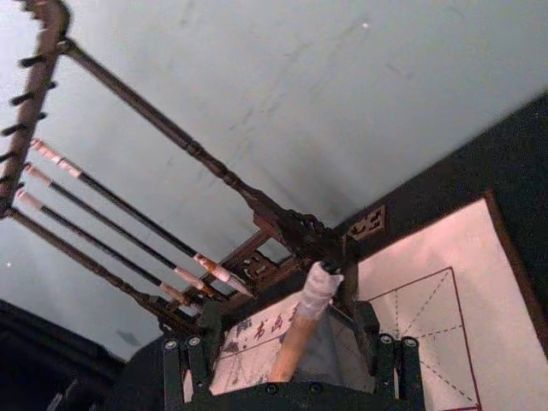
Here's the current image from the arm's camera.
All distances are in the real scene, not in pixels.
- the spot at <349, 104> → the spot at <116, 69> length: 0.261 m
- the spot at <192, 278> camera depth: 0.377 m
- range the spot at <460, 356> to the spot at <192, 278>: 0.268 m
